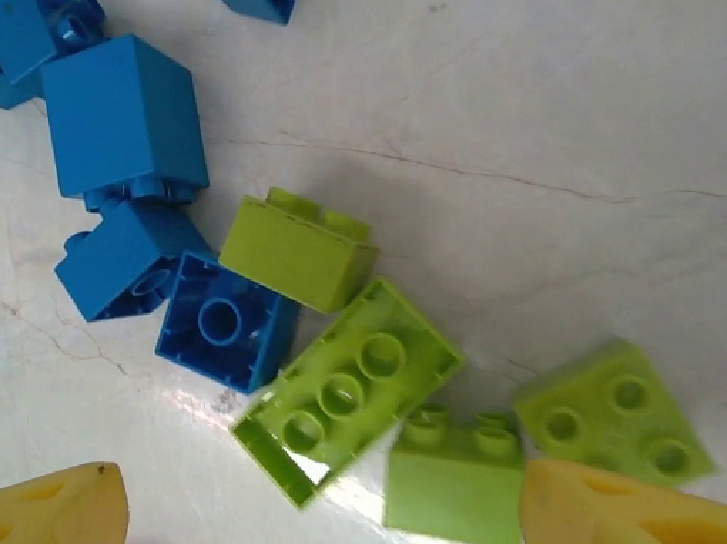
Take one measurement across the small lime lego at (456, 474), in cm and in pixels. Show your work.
True span ≈ 2.8 cm
Endpoints: (450, 541), (462, 422)
Span in pixels = √((462 − 450)² + (541 − 422)²) = 120 px
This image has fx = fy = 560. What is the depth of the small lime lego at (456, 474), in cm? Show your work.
Depth = focal length × true span ÷ span in pixels = 560 × 2.8 ÷ 120 = 13.1 cm
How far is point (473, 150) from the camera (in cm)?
15.4
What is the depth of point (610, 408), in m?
0.13
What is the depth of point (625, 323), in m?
0.14
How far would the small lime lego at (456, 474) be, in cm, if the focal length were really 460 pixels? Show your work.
Depth = focal length × true span ÷ span in pixels = 460 × 2.8 ÷ 120 = 10.7 cm
